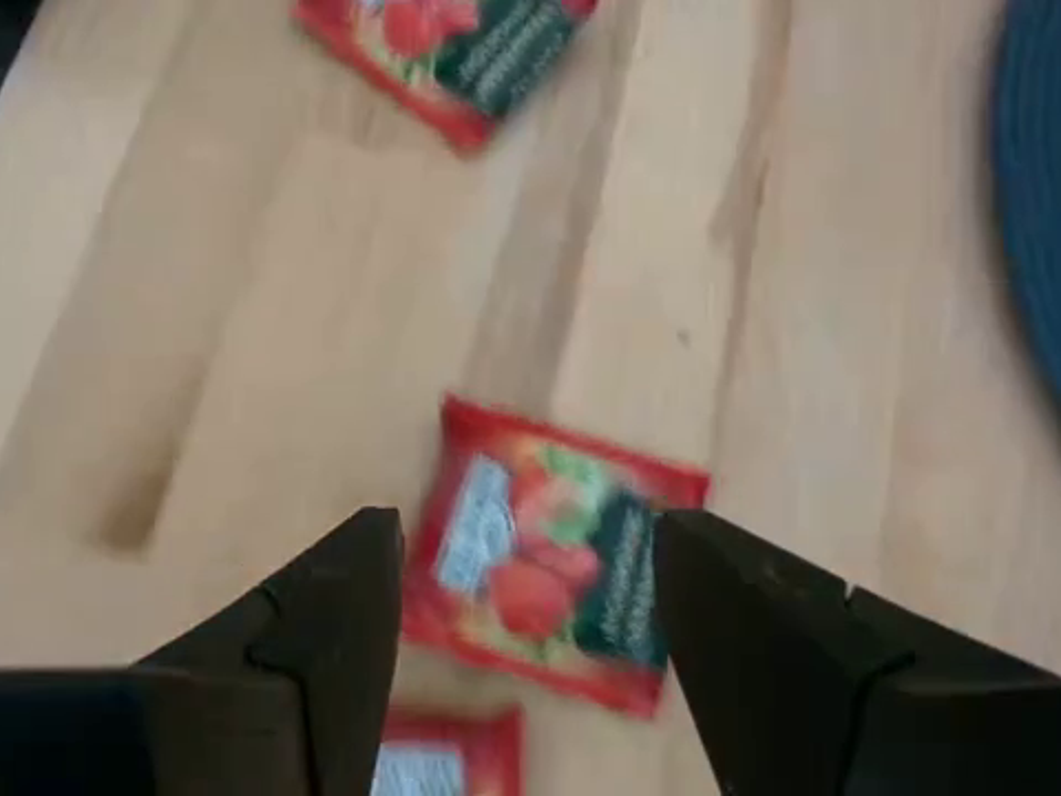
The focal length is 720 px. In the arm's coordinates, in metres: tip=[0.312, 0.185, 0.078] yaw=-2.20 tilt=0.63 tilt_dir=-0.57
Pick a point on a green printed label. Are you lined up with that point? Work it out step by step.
Green printed label: at (622, 589)
Where the gripper would land, going straight down: (513, 553)
Error right in the picture ≈ 0.027 m
Error up in the picture ≈ -0.009 m
Picture right, in the arm's axes = (cos(yaw), sin(yaw)) = (cos(-2.20), sin(-2.20)) = (-0.589, -0.808)
Picture up, in the arm's axes = (-sin(yaw), cos(yaw)) = (0.808, -0.589)
Move = error right × picture right + error up × picture up = 0.027 × (-0.589, -0.808) + (-0.009) × (0.808, -0.589) = (-0.023, -0.017) m
Target = tip + move = (0.312, 0.185) + (-0.023, -0.017) = (0.289, 0.168) m
Distance to move = √((-0.023)² + (-0.017)²) = 0.029 m
Lined up (within 0.02 m)? 0.029 ≥ 0.02, so no
